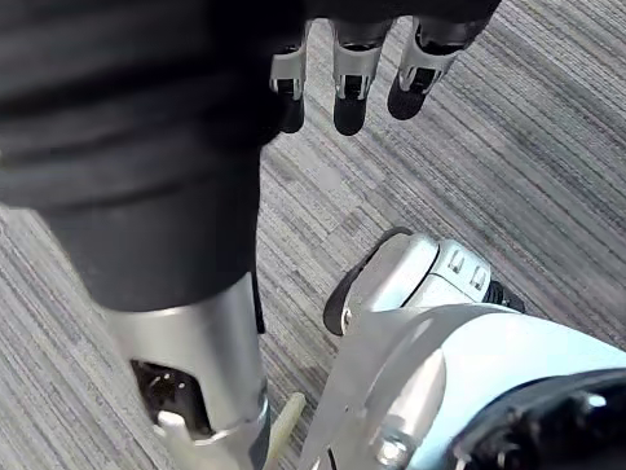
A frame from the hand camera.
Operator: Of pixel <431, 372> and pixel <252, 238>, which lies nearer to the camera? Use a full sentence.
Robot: Of pixel <431, 372> and pixel <252, 238>, the shallower in depth is pixel <252, 238>.
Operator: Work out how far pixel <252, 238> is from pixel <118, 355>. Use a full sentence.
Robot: A straight line from pixel <252, 238> to pixel <118, 355> would be 27.9 inches long.
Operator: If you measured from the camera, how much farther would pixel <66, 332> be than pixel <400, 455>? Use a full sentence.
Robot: The depth gap between pixel <400, 455> and the farther pixel <66, 332> is 22.4 inches.
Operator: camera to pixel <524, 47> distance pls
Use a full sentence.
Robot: The depth at pixel <524, 47> is 22.7 inches.
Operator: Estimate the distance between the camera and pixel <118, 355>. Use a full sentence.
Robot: In this image, the depth of pixel <118, 355> is roughly 26.0 inches.
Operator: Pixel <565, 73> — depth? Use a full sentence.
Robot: The depth of pixel <565, 73> is 22.3 inches.
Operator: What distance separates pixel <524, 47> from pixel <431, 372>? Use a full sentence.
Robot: Taking depth into account, pixel <524, 47> and pixel <431, 372> are 24.2 inches apart.
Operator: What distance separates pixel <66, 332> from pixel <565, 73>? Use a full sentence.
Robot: Measured point to point, pixel <66, 332> and pixel <565, 73> are 35.3 inches apart.
